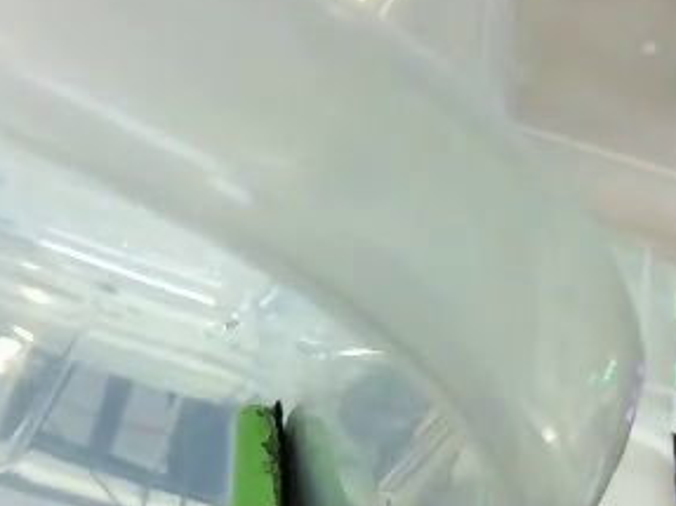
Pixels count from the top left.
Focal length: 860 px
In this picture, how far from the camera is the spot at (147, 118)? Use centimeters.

8

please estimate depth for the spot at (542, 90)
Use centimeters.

35

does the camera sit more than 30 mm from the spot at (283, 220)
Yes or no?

yes

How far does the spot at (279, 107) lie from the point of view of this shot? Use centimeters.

8

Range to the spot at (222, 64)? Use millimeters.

79

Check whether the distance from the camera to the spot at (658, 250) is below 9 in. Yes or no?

no

